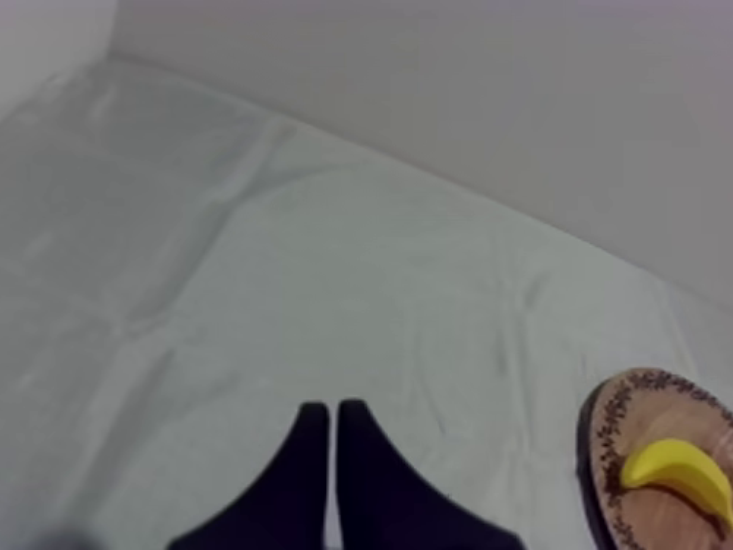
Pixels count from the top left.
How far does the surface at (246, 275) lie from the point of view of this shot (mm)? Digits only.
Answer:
423
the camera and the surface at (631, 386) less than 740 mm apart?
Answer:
Yes.
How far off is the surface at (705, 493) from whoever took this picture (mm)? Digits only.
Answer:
376
